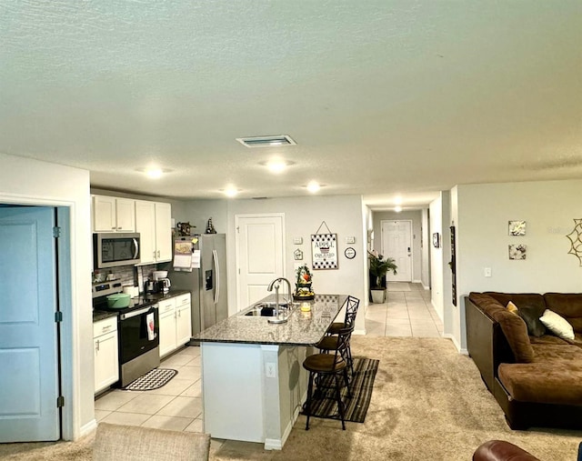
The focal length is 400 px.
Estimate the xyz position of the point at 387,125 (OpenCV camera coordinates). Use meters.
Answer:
(0.57, -0.61, 2.31)

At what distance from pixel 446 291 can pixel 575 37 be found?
5425 mm

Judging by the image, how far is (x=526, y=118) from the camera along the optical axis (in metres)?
2.24

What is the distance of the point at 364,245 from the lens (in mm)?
6754

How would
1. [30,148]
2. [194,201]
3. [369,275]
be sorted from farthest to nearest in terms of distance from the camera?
[369,275], [194,201], [30,148]

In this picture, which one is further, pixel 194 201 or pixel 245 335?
pixel 194 201

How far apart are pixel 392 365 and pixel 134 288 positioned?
11.6ft

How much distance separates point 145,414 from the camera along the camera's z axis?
3867mm

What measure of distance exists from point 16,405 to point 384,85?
3.81 m

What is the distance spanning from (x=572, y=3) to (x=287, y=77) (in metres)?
0.92

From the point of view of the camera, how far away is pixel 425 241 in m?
11.1

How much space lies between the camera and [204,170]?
376 centimetres

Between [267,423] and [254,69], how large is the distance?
2.77 m

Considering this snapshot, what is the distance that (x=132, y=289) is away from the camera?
5.28 m

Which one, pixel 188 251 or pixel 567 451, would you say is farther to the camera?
pixel 188 251

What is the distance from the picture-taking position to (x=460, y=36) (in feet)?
4.12

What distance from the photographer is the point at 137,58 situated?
1.36 meters

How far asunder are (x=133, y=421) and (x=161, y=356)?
5.56 ft

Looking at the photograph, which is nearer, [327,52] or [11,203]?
[327,52]

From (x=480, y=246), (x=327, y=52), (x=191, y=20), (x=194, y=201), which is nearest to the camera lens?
(x=191, y=20)

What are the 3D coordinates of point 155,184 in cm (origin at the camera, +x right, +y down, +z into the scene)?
(-162, -55, 470)

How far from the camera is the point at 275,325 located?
3.64 meters

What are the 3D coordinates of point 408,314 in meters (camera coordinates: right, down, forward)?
(2.40, 1.71, 8.06)
